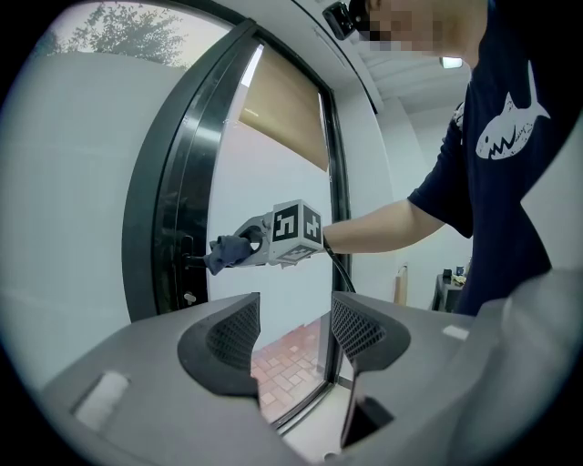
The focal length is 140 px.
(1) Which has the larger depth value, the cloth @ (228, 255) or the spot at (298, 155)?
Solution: Comparing the spot at (298, 155) and the cloth @ (228, 255), the more distant object is the spot at (298, 155).
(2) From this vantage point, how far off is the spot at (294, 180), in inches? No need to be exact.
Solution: The spot at (294, 180) has a depth from the camera of 24 in.
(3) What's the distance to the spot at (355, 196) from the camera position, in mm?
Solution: From the viewpoint of this photo, the spot at (355, 196) is 840 mm away.
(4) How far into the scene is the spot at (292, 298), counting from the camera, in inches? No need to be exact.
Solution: The spot at (292, 298) has a depth from the camera of 21 in.
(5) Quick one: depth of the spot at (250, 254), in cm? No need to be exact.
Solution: The spot at (250, 254) appears at a camera distance of 26 cm.
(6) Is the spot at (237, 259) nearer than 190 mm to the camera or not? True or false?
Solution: false
